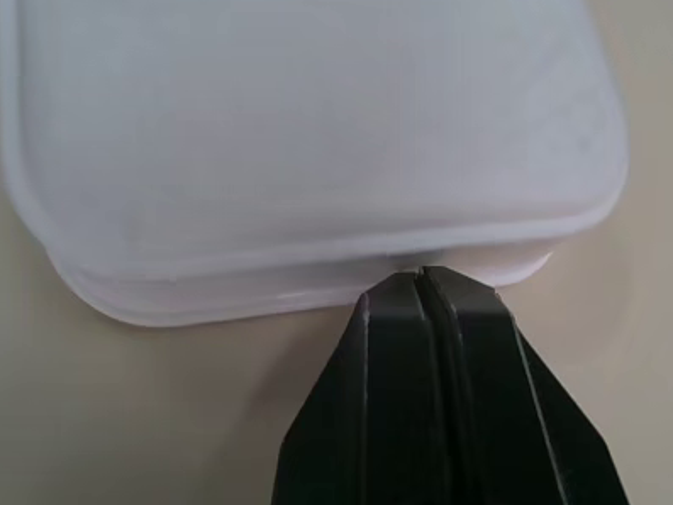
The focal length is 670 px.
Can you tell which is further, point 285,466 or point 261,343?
point 261,343

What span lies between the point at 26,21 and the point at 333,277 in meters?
0.06

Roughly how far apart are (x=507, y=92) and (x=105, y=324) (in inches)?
2.80

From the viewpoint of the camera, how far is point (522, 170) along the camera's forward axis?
95 millimetres

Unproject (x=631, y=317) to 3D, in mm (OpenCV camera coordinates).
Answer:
(52, 11, 113)

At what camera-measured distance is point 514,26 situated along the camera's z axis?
0.356 ft

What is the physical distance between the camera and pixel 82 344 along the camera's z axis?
10.1 centimetres

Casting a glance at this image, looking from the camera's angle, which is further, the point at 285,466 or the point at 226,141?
the point at 226,141

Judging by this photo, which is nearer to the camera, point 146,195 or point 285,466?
point 285,466

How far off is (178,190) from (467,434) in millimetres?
50

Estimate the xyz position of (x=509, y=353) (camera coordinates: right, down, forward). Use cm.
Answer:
(1.8, 1.0, 6.7)

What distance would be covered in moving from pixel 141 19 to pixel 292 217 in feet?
0.13

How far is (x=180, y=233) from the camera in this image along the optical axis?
85mm

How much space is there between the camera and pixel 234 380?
10.0 centimetres

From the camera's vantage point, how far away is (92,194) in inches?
3.46

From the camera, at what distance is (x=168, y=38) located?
0.10m

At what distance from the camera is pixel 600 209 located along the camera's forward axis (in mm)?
98

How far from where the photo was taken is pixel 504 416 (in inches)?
2.39

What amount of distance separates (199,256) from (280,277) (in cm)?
1.1

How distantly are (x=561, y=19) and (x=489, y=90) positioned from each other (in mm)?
22

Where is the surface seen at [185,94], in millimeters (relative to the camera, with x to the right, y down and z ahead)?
(-21, -22, 95)
